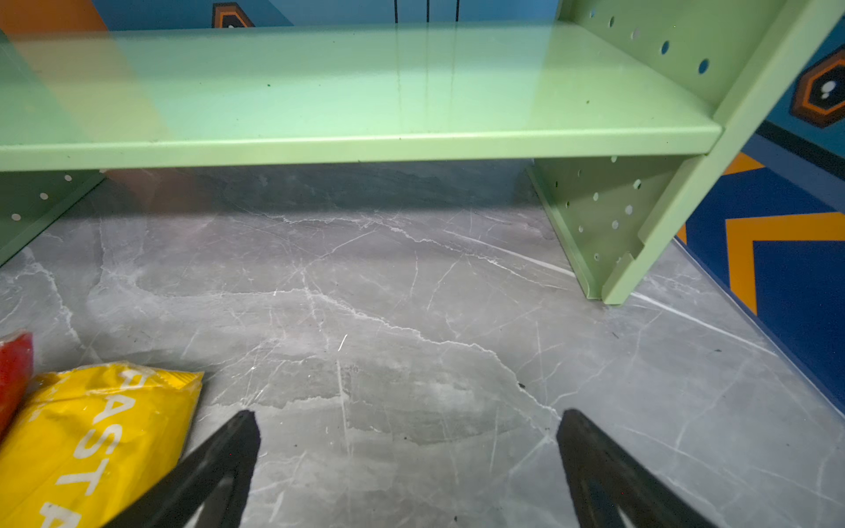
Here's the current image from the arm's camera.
> Along the gripper's forward direction, how far do the fingertips have left to the yellow-ended packet at pixel column 92, row 444 (metres)? Number only.
0.026
> Where does the yellow-ended packet at pixel column 92, row 444 sit laterally compared with the fingertips (metres)? Number only. Positive means right.
-0.148
